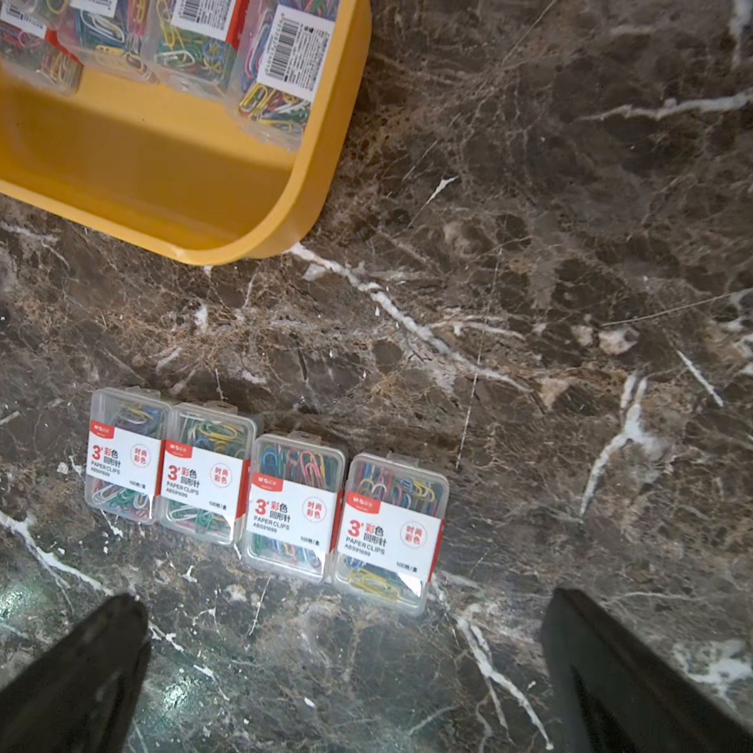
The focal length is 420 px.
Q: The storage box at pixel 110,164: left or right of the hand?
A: left
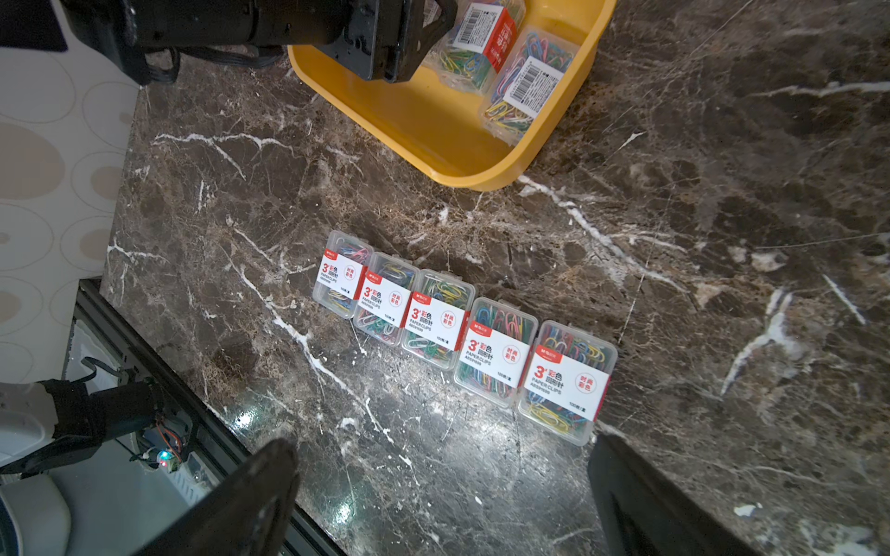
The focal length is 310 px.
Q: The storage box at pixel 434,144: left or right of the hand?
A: left
